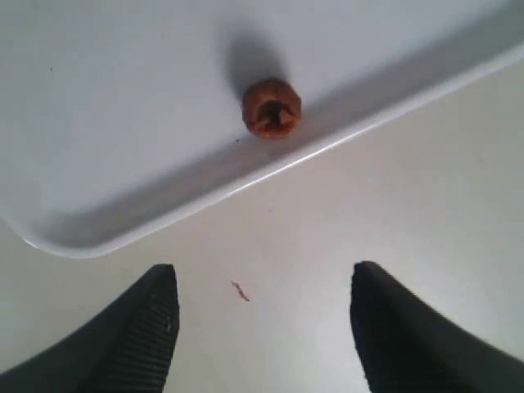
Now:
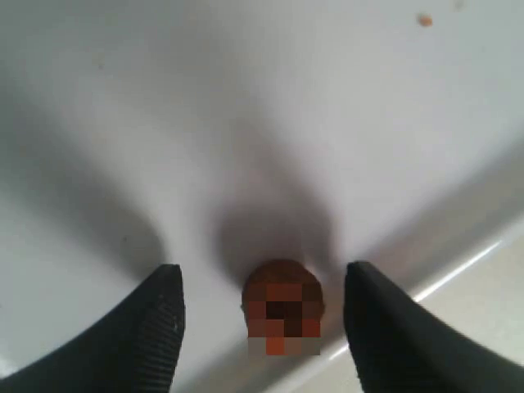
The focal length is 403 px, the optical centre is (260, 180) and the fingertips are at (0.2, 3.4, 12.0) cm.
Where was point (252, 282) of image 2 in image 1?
[248, 94]
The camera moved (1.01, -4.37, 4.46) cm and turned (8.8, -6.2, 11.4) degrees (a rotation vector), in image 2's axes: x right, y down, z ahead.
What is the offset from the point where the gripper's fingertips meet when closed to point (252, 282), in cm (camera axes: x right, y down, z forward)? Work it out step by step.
In image 1: (248, 94)
Lens distortion: small
Corrected for the turn = (248, 94) rotated by (-8.8, 6.2, -11.4) degrees = (281, 156)
Parallax in y = 156 − 282 = -126 px
Pixels from centre = 156 − 180 = -24 px
Depth = (focal length × move down − pixels from centre × move ahead) ÷ parallax = (403 × (-4.37) − (-24) × 4.46) ÷ (-126) = (-1761.11 − (-107.04)) ÷ (-126) = -1654.07 ÷ (-126) = 13.1 cm
Right of the camera = (x − centre x) × depth ÷ focal length = (252 − 260) × 13.1 ÷ 403 = -0.3 cm
Down from the camera = (y − centre y) × depth ÷ focal length = (282 − 180) × 13.1 ÷ 403 = 3.3 cm
From the fingertips = (right, down, depth) − fingertips = (-0.3, 3.3, 13.1) − (0.2, 3.4, 12.0) = (-0.5, -0.1, 1.1) cm
Is that point where the fingertips would close? maybe
